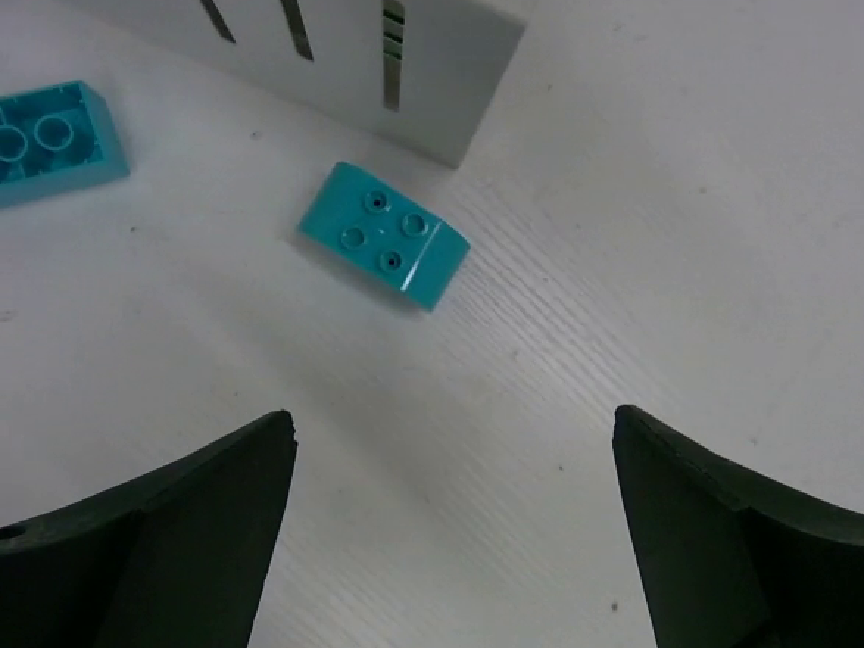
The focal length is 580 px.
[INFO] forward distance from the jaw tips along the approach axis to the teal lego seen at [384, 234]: 0.089m.
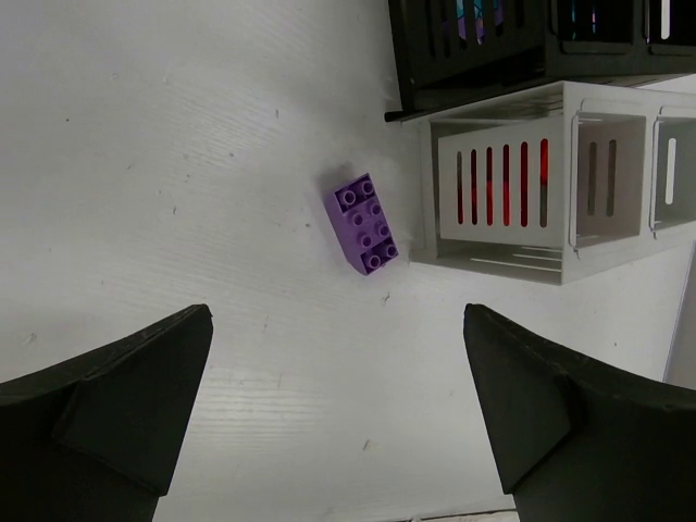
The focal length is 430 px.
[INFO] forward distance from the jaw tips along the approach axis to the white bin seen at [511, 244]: 0.098m.
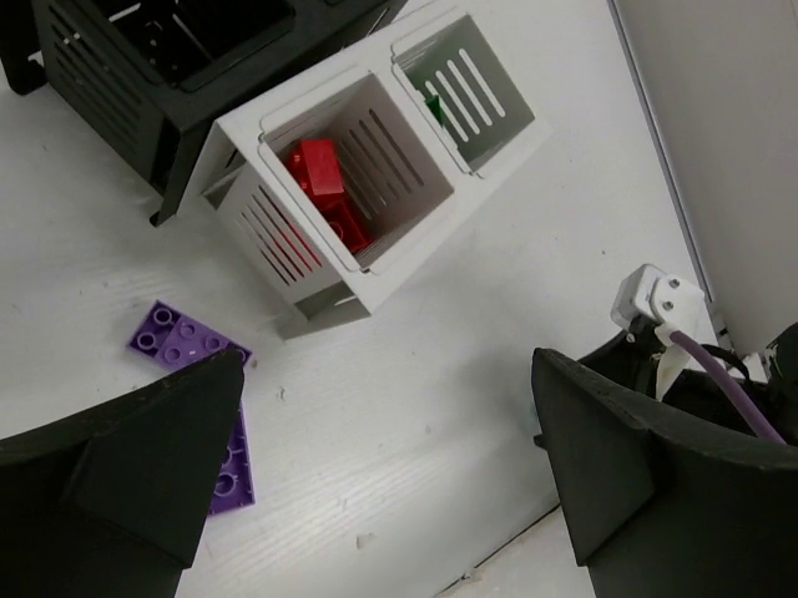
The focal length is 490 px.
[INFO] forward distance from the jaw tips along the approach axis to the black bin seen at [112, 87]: 0.134m.
